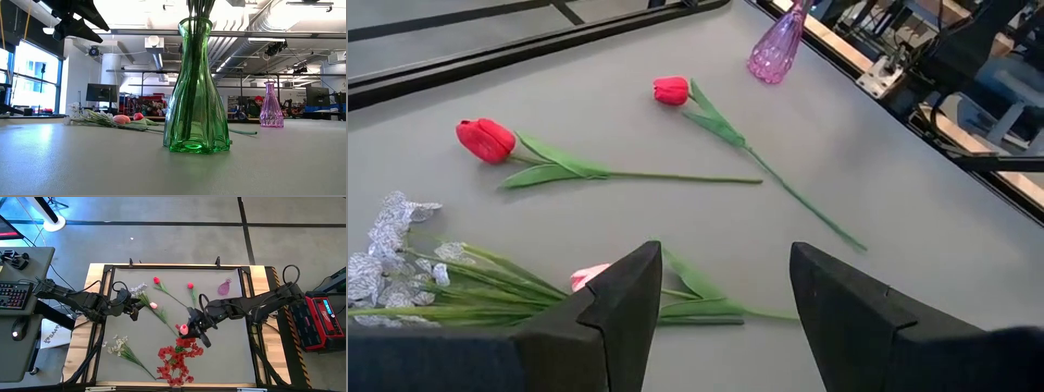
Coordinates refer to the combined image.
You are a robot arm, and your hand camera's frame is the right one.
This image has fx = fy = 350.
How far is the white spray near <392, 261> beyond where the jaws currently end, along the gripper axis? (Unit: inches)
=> 5.3 in
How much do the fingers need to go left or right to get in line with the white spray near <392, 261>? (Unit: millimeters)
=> left: 242 mm
